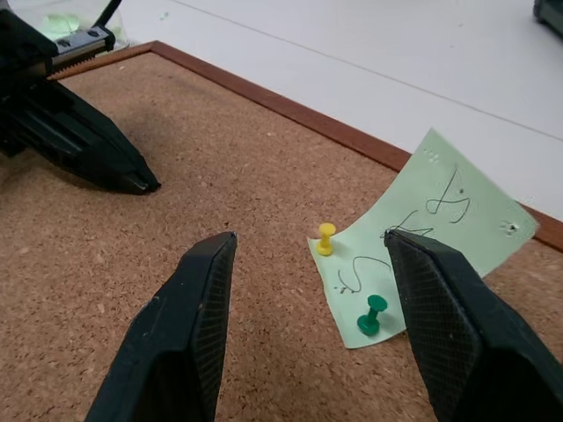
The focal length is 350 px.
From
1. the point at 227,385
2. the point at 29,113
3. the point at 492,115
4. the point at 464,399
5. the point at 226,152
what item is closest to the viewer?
the point at 464,399

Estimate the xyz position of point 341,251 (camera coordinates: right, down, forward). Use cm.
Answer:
(2.7, 1.7, 14.6)

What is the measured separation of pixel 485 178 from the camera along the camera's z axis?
121 mm

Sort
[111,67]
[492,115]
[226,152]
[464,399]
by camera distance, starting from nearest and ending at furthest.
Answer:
[464,399]
[226,152]
[492,115]
[111,67]

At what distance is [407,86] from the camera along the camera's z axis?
0.28 m

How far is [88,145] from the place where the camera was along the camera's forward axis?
158 millimetres

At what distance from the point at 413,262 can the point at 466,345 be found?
0.095 feet

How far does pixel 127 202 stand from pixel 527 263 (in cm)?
18.0

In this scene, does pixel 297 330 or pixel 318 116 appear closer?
pixel 297 330

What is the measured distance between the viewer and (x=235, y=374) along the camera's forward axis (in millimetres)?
112

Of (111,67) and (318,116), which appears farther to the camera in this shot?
(111,67)

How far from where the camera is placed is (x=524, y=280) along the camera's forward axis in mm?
134

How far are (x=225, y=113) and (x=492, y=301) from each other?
0.20 m

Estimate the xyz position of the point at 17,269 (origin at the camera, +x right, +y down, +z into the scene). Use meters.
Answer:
(-0.108, 0.024, 0.143)

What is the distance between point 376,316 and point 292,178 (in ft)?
0.28

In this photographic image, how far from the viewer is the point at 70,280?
5.45 inches

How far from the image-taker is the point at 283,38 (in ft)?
1.19

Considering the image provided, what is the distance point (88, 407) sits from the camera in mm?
106

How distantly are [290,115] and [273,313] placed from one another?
13.9 centimetres

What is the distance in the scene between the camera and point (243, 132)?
21.4 cm

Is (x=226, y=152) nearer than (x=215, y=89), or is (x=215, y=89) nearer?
(x=226, y=152)

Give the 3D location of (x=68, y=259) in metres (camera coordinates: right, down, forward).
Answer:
(-0.089, 0.020, 0.146)

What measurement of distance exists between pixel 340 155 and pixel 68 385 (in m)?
0.16
